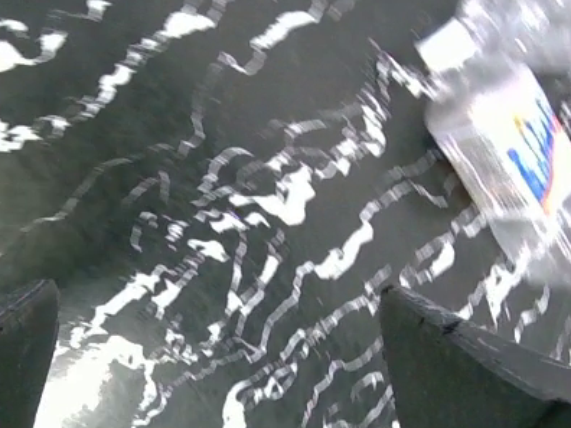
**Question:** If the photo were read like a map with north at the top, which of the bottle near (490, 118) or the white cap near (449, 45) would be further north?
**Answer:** The white cap.

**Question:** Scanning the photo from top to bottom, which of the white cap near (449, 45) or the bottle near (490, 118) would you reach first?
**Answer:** The white cap.

